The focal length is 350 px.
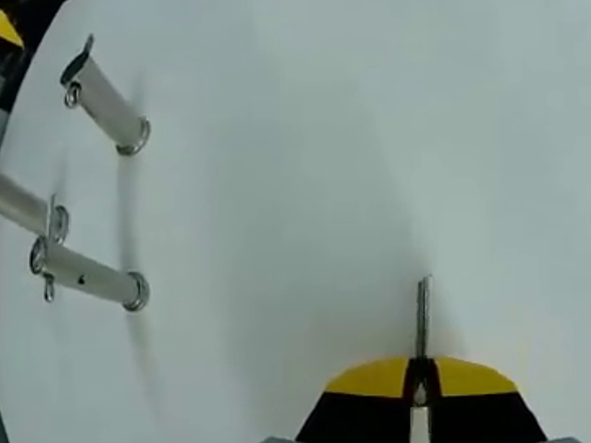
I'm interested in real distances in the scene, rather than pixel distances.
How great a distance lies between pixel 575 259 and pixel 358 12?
0.19 metres

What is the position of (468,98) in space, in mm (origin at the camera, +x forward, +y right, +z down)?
(149, 84, -63)

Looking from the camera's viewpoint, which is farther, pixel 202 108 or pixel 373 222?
pixel 202 108

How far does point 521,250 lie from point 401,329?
6.1 centimetres

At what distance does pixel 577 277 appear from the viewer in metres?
0.11

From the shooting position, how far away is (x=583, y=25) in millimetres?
153

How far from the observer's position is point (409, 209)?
0.14m

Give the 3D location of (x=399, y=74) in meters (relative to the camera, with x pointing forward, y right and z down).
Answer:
(0.163, 0.051, -0.078)

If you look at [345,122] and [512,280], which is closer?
[512,280]

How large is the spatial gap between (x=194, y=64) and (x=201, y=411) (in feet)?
0.63

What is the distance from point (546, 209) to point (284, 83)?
14.6 cm

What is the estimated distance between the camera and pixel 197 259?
151 millimetres

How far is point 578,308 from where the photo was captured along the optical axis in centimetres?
10.4

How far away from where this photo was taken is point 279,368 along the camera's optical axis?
0.13 meters

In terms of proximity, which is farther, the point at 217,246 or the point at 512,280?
the point at 217,246

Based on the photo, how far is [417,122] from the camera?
5.90 inches

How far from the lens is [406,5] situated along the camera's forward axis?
0.602 ft

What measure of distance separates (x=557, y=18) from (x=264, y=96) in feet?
0.69

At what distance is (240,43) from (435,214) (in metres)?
0.16

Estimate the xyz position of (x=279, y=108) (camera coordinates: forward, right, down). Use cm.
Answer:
(17.0, -1.0, -5.7)

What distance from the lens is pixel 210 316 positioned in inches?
5.53
